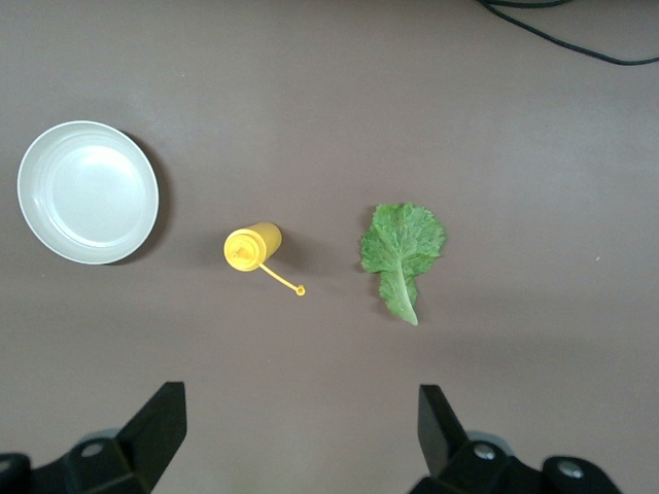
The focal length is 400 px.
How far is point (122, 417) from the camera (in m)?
0.628
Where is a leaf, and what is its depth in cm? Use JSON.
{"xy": [404, 239], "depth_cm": 56.2}
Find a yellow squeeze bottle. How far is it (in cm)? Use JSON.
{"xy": [252, 244], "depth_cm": 43.3}
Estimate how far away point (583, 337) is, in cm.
60.0
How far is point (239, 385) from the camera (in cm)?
61.8
